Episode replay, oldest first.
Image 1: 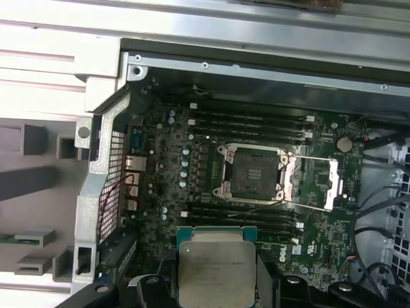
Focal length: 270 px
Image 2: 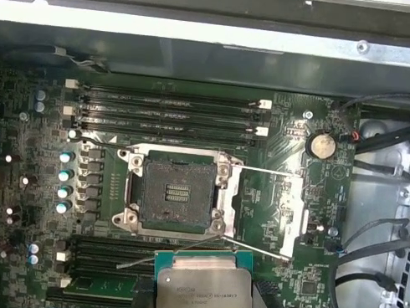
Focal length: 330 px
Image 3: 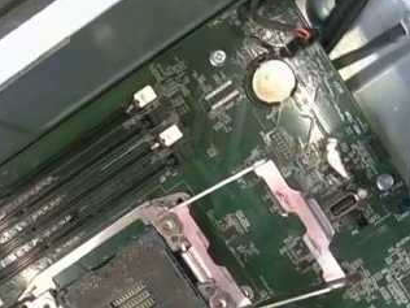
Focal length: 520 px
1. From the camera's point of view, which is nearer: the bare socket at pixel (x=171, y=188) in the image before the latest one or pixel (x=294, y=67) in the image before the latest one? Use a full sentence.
Of pixel (x=294, y=67) in the image before the latest one and the bare socket at pixel (x=171, y=188) in the image before the latest one, the one nearer the lens is pixel (x=294, y=67) in the image before the latest one.
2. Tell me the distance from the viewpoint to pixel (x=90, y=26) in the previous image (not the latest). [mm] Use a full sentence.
From the look of it, pixel (x=90, y=26) in the previous image (not the latest) is 116 mm from the camera.
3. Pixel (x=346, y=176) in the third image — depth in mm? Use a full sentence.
Pixel (x=346, y=176) in the third image lies at roughly 263 mm from the camera.
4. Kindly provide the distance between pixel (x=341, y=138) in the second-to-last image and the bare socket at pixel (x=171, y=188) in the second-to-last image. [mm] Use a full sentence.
The straight-line distance between pixel (x=341, y=138) in the second-to-last image and the bare socket at pixel (x=171, y=188) in the second-to-last image is 147 mm.
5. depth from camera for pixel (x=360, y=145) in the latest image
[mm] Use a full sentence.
Pixel (x=360, y=145) in the latest image sits 264 mm from the camera.
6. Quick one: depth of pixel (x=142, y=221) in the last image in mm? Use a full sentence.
The scene depth at pixel (x=142, y=221) in the last image is 246 mm.
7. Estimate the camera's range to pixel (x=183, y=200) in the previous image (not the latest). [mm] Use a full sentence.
From the look of it, pixel (x=183, y=200) in the previous image (not the latest) is 272 mm from the camera.
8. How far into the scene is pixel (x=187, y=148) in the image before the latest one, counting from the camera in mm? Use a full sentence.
In camera coordinates, pixel (x=187, y=148) in the image before the latest one has a depth of 271 mm.
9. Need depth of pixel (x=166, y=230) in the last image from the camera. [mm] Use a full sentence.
From where the picture was taken, pixel (x=166, y=230) in the last image is about 243 mm away.
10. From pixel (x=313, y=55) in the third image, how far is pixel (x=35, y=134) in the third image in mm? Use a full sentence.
Between pixel (x=313, y=55) in the third image and pixel (x=35, y=134) in the third image, the distance is 137 mm.
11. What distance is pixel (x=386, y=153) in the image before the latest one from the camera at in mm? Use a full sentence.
The estimated depth of pixel (x=386, y=153) in the image before the latest one from the camera is 304 mm.
